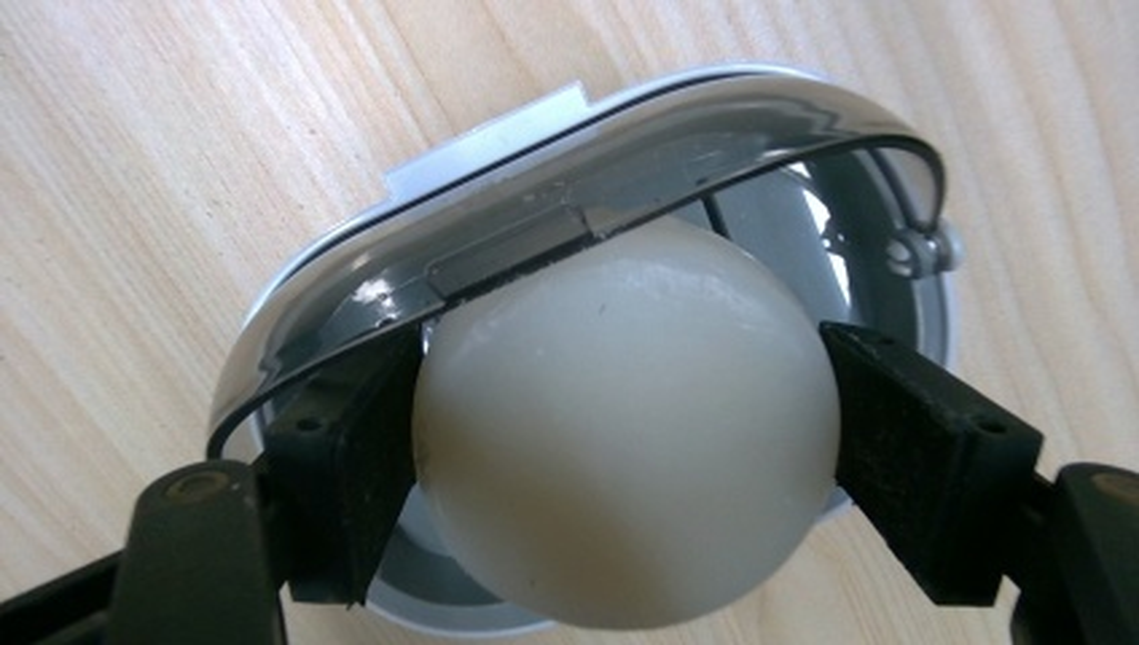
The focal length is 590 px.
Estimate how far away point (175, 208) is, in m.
0.14
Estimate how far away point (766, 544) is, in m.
0.08
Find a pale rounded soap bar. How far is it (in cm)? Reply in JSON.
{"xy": [627, 396], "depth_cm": 7.6}
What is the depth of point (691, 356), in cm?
7.5
